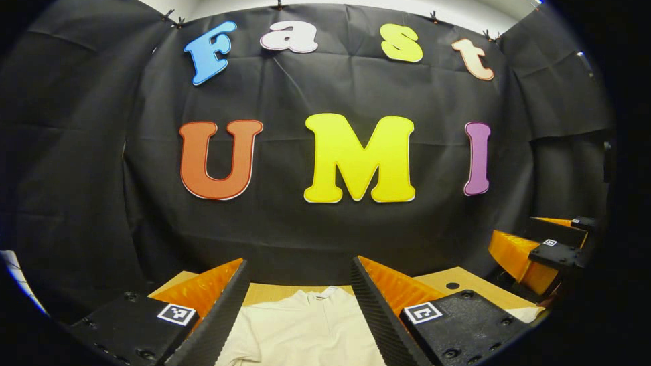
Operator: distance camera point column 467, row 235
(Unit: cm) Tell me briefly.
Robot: Point column 467, row 235 has a depth from the camera of 63.9 cm.
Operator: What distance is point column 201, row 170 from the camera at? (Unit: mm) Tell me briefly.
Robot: The depth of point column 201, row 170 is 589 mm.
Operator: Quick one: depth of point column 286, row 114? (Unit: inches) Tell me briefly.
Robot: Along the camera's viewing axis, point column 286, row 114 is 23.6 in out.
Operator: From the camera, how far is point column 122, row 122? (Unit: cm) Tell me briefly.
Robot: Point column 122, row 122 appears at a camera distance of 49.0 cm.
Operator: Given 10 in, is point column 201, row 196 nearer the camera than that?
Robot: No
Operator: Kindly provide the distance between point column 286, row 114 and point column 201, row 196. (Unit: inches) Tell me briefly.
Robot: The distance from point column 286, row 114 to point column 201, row 196 is 15.5 in.
